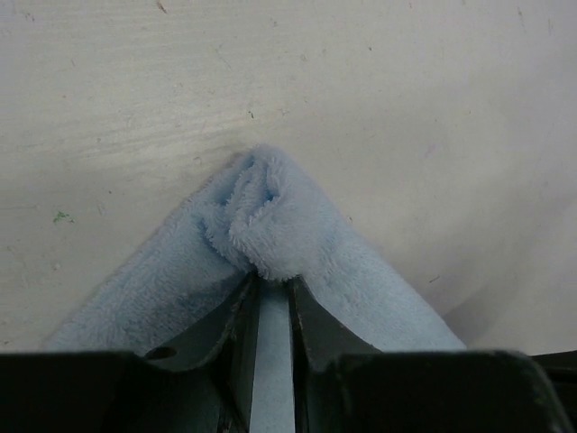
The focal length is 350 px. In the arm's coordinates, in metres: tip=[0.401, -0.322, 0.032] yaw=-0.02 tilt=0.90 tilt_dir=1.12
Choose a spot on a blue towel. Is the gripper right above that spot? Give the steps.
Blue towel: at (261, 216)
Spot straight below the gripper: (274, 277)
Offset right in the picture ~ -0.006 m
Offset up in the picture ~ 0.025 m
Picture right, in the arm's axes = (cos(yaw), sin(yaw)) = (cos(-0.02), sin(-0.02)) = (1.000, -0.020)
Picture up, in the arm's axes = (-sin(yaw), cos(yaw)) = (0.020, 1.000)
Move = offset right * picture right + offset up * picture up = -0.006 * (1.000, -0.020) + 0.025 * (0.020, 1.000) = (-0.005, 0.025) m
New position = tip + move = (0.401, -0.322) + (-0.005, 0.025) = (0.396, -0.297) m
Length of the move = sqrt((-0.005)**2 + 0.025**2) = 0.025 m
Lined up (within 0.02 m)? 0.025 >= 0.02, so no
